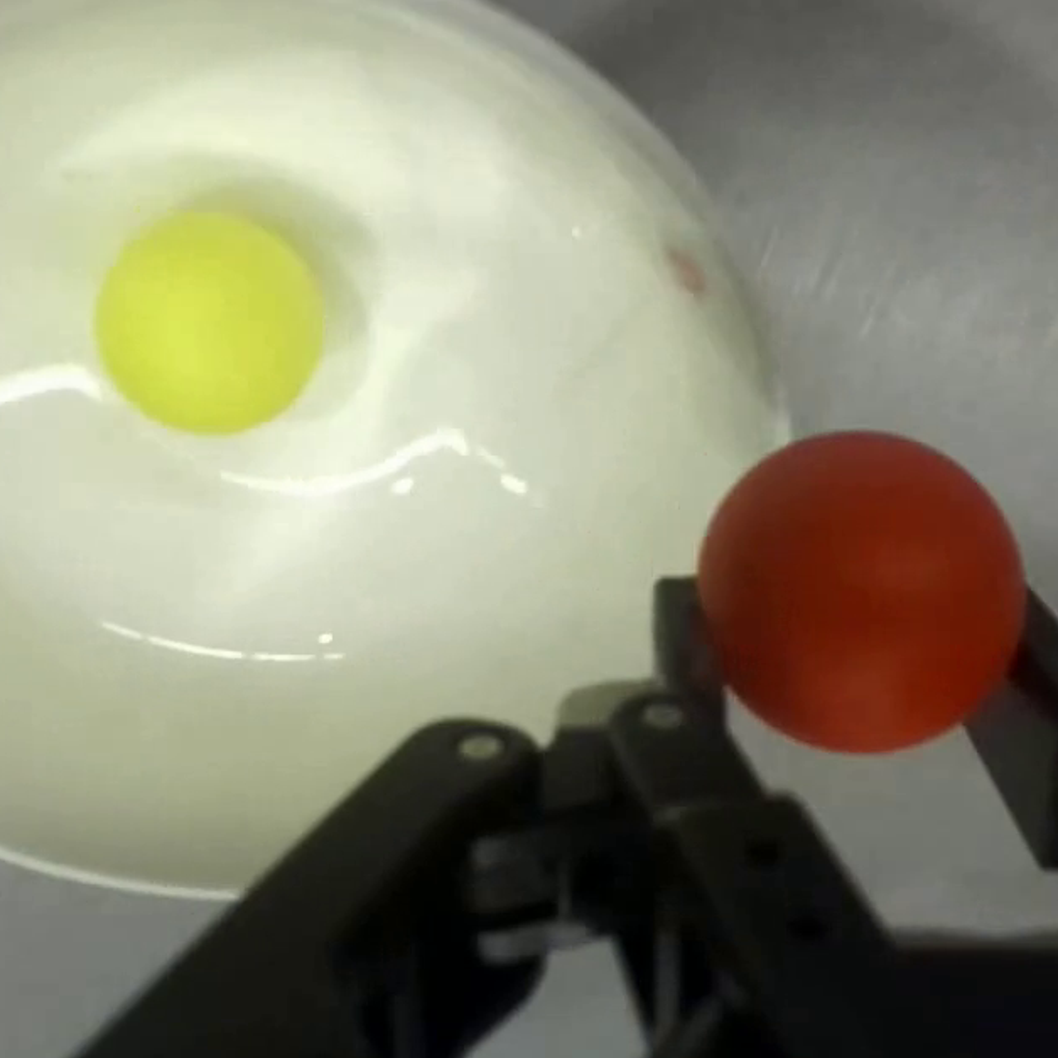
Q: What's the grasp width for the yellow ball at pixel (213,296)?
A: around 35 mm
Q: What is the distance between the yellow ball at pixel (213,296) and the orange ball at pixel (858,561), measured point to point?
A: around 117 mm
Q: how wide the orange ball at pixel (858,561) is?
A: around 37 mm
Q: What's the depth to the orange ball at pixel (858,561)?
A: around 136 mm
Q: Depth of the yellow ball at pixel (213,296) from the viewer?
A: around 199 mm
